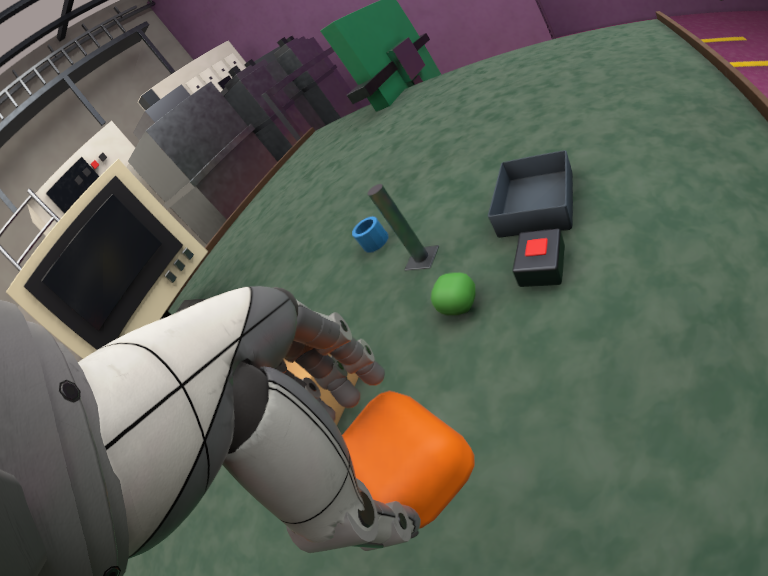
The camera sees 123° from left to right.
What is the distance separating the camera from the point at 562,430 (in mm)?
300

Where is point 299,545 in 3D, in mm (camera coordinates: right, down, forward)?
(-26, 79, 89)

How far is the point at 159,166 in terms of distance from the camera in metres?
1.951

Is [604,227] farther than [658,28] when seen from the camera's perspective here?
No

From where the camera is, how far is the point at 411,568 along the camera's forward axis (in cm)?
27.9

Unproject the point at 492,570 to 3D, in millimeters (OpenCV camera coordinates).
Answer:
(98, 255, 243)

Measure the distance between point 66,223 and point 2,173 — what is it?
168.51 inches

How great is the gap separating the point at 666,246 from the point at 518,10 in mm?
3594

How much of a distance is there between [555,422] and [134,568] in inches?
31.99

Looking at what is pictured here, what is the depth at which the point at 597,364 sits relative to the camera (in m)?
0.322

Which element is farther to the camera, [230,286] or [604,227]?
[230,286]

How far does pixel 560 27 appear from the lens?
3.171 metres

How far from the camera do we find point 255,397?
78 mm

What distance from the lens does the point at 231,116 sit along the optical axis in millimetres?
2172

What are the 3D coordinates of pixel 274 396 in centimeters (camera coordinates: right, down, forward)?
(-2.6, 2.6, 8.1)

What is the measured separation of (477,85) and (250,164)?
1789 mm

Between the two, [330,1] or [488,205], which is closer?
[488,205]

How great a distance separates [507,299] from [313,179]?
0.991 meters

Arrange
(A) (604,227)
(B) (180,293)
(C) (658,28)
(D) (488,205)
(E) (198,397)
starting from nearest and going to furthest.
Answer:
(E) (198,397), (A) (604,227), (D) (488,205), (C) (658,28), (B) (180,293)

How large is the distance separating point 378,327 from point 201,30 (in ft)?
18.668

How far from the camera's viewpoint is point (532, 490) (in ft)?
0.911

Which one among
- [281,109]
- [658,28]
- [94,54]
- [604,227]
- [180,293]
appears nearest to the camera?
[604,227]

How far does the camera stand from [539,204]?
0.520 m
